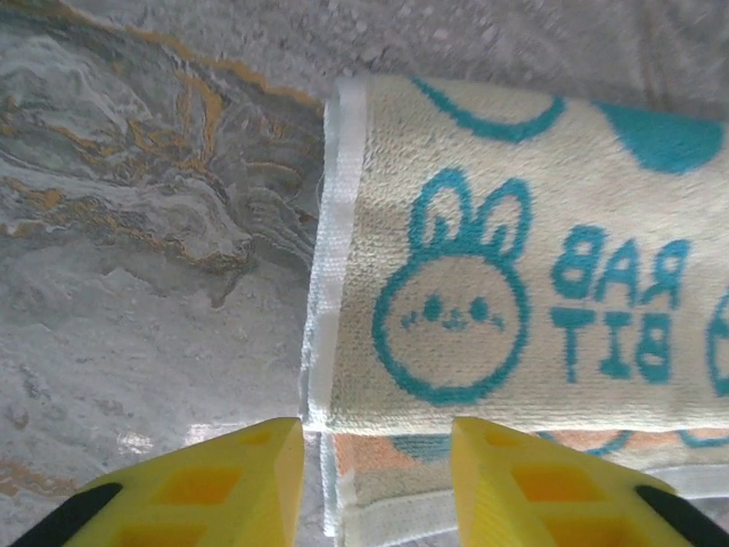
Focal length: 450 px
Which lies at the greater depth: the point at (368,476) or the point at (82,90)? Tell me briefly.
the point at (368,476)
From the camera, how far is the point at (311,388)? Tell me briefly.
Depth: 12.0 cm.
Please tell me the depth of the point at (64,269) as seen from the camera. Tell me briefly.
I'd estimate 12.2 cm.
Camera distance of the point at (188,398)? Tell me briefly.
The depth is 13.5 cm.
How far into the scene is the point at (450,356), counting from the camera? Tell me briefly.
It's 13.0 cm away.
